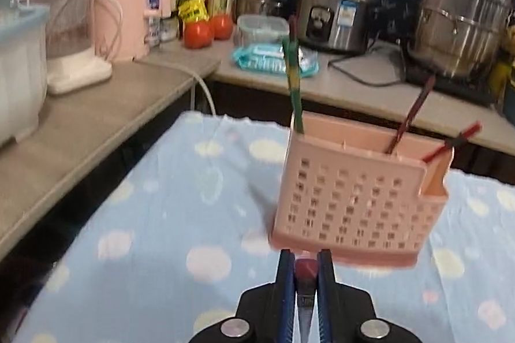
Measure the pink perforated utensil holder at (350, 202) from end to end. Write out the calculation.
True span ≈ 15.9 cm
Endpoints: (349, 262), (377, 127)
Apparent span = sqrt((377 - 349)^2 + (262 - 127)^2) = 138 px
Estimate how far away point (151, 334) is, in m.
0.28
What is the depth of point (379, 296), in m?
0.37
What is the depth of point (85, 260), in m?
0.32
